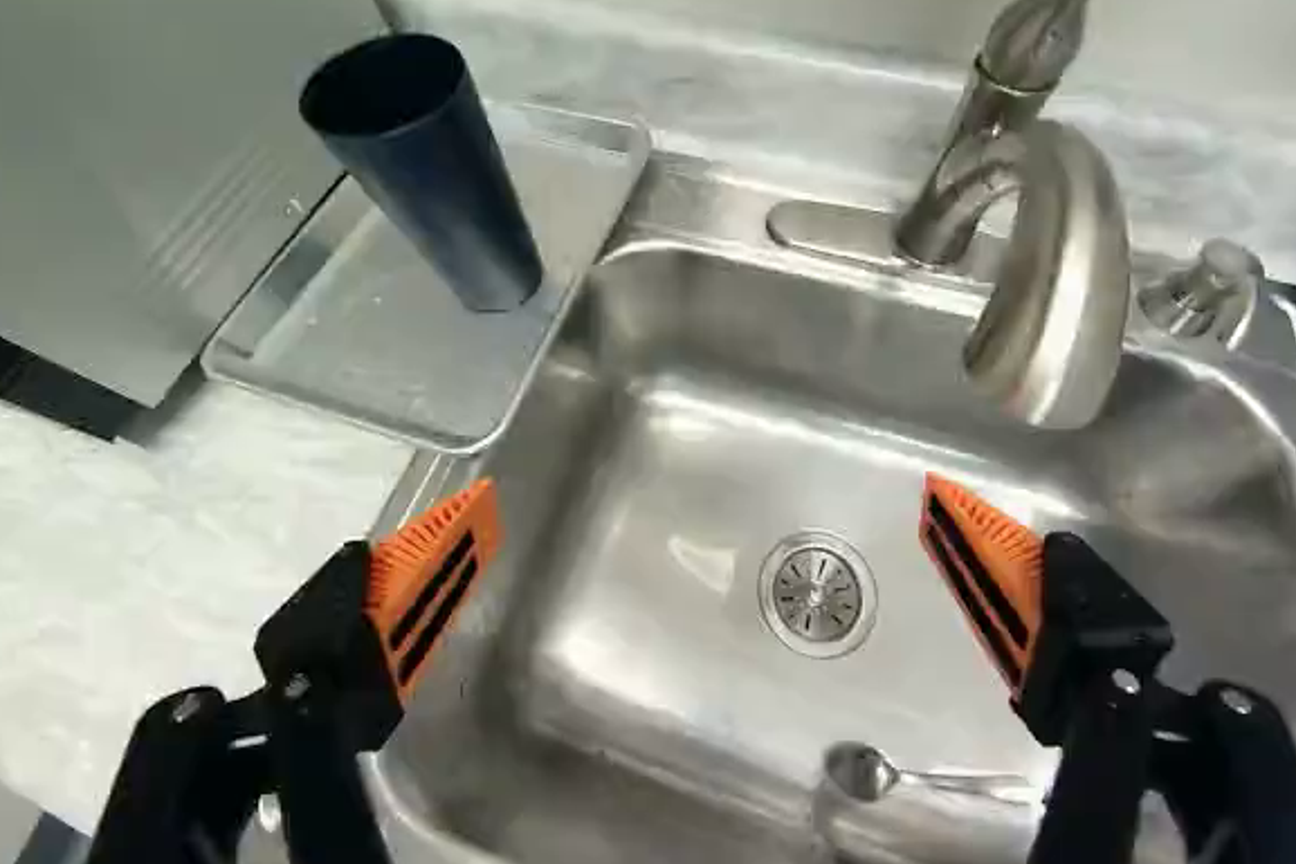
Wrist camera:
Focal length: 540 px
In the picture, is moving to the metal tray @ 353,333 from the centre a move towards or away from the right edge?
=> away from
For the cup to be deleted by the crop, which half of the frame should be trimmed off, left or right?
=> left
